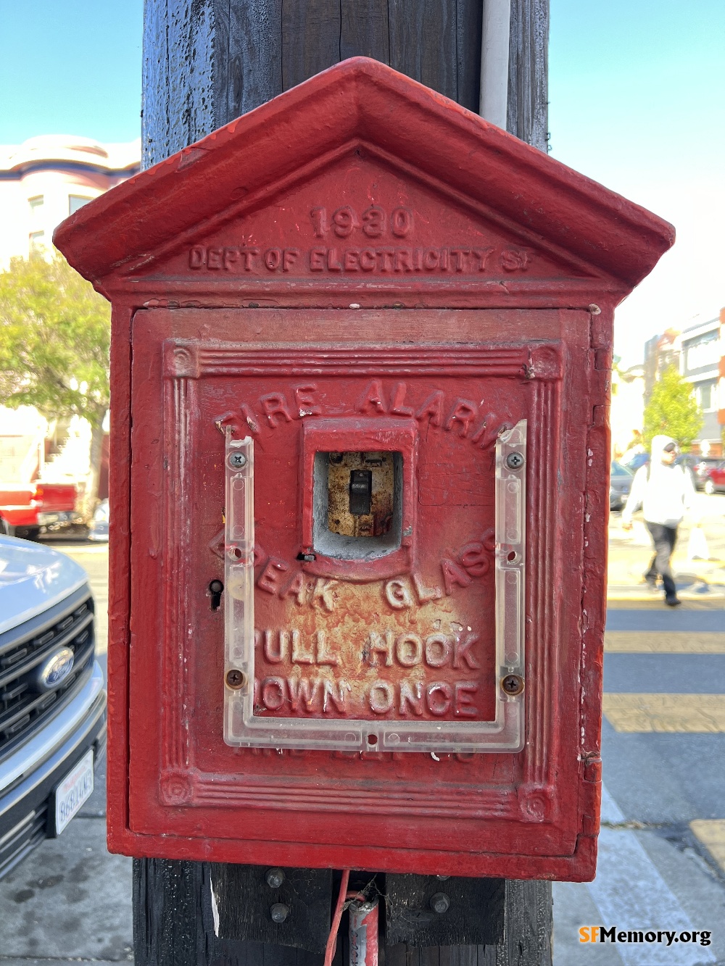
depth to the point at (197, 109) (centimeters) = 194
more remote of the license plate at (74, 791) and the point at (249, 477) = license plate at (74, 791)
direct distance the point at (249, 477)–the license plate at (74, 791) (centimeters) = 180
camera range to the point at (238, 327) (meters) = 1.57
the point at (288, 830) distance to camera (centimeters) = 160
